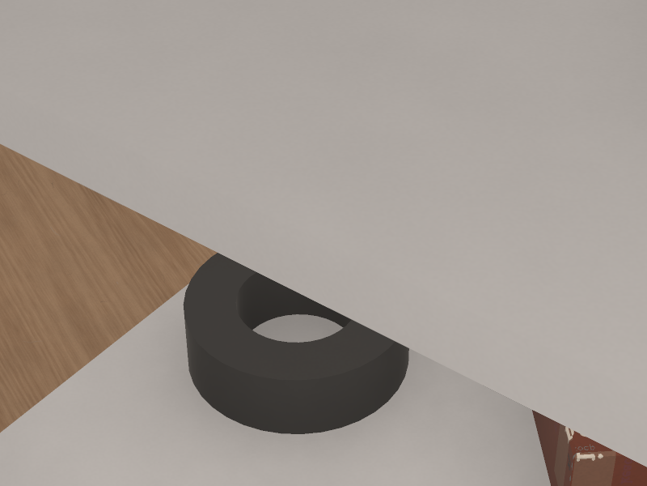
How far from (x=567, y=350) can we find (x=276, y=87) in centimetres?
7.8

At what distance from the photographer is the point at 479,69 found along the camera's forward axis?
26.9 cm

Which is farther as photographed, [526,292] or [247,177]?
[247,177]

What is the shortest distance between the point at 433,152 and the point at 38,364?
0.41 m

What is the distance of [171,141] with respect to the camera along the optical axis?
0.25m

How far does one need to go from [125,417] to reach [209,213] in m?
0.16

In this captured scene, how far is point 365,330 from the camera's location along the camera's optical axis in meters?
0.40

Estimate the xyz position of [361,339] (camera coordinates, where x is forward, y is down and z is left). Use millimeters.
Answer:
(392, 24, -10)

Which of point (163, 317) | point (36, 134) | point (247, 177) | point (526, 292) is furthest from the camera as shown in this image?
point (163, 317)

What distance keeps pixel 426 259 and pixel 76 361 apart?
0.42m

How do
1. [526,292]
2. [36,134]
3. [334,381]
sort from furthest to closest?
[334,381] > [36,134] > [526,292]

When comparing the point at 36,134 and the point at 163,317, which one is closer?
the point at 36,134

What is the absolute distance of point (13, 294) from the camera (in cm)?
66.7

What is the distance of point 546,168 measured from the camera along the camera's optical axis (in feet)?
0.81

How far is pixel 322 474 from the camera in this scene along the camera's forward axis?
382 millimetres

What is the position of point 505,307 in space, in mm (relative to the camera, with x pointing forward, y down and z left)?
(220, 9, -26)

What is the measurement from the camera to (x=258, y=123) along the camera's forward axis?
0.26 metres

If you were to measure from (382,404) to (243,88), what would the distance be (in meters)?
0.15

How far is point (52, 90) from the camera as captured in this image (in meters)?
0.27

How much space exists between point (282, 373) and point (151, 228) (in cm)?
32.9

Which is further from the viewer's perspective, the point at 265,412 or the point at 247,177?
the point at 265,412

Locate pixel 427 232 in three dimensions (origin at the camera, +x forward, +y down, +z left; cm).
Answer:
(23.4, -0.2, -1.6)

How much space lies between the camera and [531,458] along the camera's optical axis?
386 millimetres
